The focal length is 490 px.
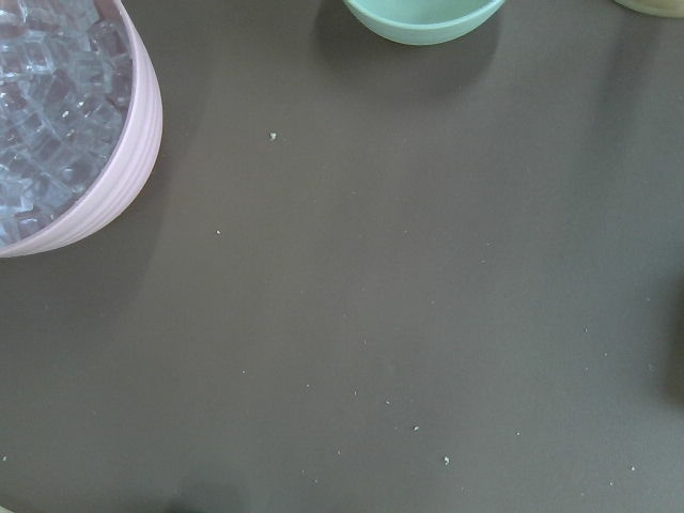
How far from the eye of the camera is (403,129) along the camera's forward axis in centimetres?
35.8

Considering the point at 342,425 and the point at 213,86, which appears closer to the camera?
the point at 342,425

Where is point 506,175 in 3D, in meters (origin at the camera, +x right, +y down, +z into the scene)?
(0.113, -0.055, 0.343)

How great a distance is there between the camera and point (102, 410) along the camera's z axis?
356mm

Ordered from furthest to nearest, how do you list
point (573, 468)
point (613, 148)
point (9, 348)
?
1. point (9, 348)
2. point (613, 148)
3. point (573, 468)

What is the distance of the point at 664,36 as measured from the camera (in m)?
0.343

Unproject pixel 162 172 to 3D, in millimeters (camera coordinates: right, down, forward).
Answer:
(-138, -63, 378)

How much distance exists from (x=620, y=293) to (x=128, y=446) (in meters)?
0.352

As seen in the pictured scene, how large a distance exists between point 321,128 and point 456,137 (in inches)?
3.89

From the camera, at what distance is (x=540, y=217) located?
1.101 feet

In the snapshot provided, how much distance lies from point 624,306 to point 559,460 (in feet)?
0.352

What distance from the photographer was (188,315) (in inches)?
14.10

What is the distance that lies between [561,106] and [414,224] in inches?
5.20

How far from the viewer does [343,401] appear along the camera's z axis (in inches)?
13.19

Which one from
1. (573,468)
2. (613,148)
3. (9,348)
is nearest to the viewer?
(573,468)

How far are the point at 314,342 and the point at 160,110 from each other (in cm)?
18.9

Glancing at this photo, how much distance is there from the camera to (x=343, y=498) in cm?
32.6

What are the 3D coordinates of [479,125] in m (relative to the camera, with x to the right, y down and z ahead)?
(0.097, -0.092, 0.351)

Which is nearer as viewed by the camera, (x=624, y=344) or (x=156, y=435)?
(x=624, y=344)

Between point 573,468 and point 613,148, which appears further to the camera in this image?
point 613,148

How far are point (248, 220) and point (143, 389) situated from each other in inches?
5.61

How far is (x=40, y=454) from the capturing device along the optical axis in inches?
14.05

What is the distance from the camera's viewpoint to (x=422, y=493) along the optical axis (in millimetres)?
320
